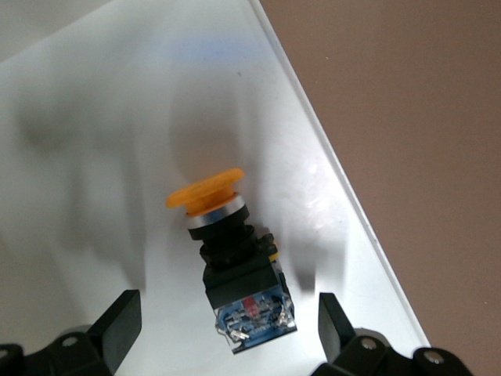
Measured at the fingertips, my distance to the button @ [231, 262] is 1.3 inches.
